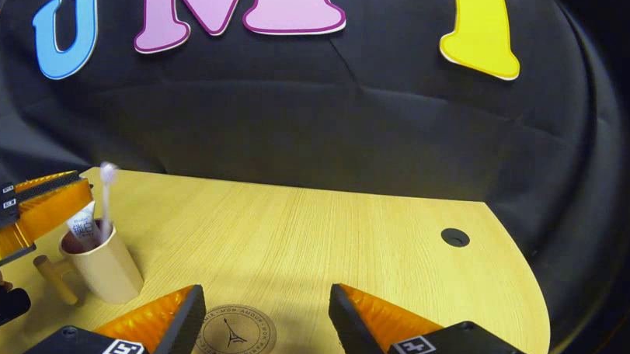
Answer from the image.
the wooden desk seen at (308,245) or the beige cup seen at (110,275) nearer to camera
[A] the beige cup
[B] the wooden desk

[A]

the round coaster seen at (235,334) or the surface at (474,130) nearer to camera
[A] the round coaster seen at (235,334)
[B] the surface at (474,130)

[A]

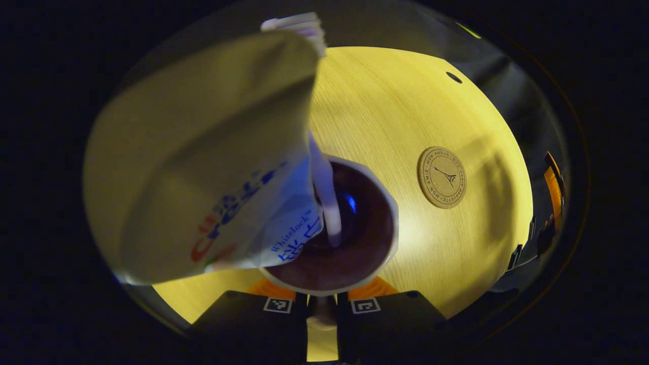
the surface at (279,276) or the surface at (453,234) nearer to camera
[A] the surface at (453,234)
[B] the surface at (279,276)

[B]

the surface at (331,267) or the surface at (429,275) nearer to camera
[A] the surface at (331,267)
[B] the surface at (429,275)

[A]

